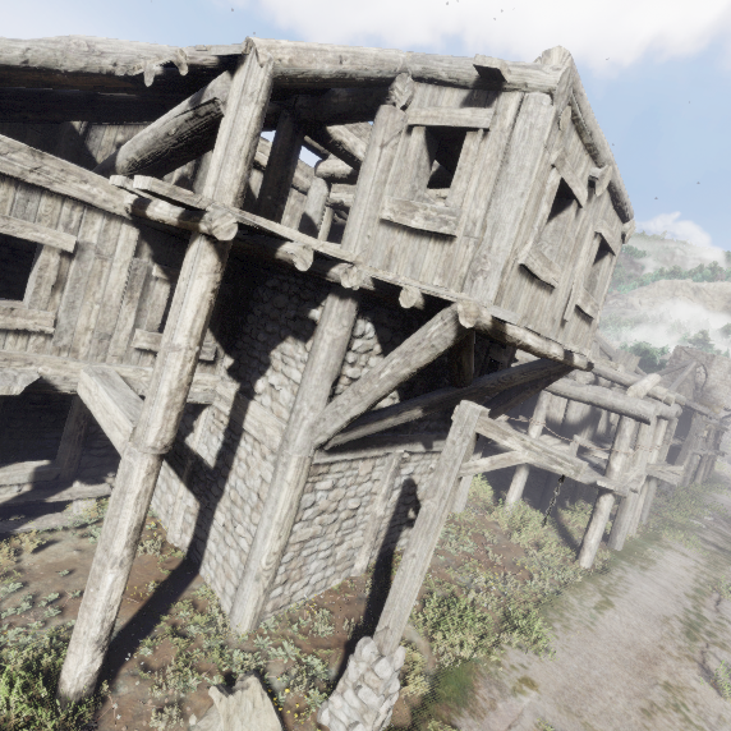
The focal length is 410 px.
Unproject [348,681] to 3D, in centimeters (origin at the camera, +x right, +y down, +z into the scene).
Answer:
(-23, 431, 554)

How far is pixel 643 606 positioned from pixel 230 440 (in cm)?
1051

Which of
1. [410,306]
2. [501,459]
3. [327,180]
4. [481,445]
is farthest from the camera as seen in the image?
[481,445]

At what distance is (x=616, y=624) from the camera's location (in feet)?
29.1

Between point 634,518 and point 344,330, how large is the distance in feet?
47.2

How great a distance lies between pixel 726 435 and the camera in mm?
60430

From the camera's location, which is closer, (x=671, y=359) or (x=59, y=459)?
(x=59, y=459)

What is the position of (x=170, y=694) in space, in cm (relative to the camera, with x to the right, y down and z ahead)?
(-265, 448, 557)

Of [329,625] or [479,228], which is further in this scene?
[329,625]

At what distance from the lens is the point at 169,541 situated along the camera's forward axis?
8387mm

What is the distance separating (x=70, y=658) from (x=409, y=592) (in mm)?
4220

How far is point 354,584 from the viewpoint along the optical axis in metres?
8.28

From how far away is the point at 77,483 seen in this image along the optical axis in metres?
8.90

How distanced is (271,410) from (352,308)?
2.25m

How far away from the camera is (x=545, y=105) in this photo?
4.54m

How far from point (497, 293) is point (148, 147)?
4957mm

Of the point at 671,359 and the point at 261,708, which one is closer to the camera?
the point at 261,708

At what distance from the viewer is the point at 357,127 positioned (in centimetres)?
839

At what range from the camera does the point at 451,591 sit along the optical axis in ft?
28.8

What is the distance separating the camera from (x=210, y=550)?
299 inches

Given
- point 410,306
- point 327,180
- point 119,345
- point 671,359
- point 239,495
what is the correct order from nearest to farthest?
point 410,306
point 119,345
point 239,495
point 327,180
point 671,359

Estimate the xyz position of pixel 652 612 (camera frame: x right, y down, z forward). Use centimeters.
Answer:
(689, 593, 963)

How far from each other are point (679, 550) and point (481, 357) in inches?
452
